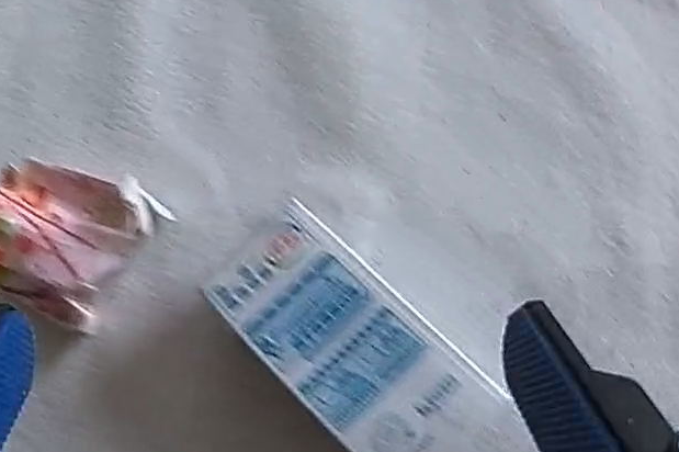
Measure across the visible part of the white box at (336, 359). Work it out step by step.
Real size ≈ 5.0 cm
Endpoints: (297, 399), (400, 297)
Size in the image = sqrt((400 - 297)^2 + (399 - 297)^2) = 145 px
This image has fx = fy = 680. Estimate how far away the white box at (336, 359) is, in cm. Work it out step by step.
Distance from the camera = focal length * real size / size in the image = 680 * 5.0 / 145 = 23.4 cm
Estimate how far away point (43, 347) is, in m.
0.283
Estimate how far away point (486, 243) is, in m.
0.269
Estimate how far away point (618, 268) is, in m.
0.251
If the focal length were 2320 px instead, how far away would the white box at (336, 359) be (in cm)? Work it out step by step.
Distance from the camera = focal length * real size / size in the image = 2320 * 5.0 / 145 = 80.0 cm
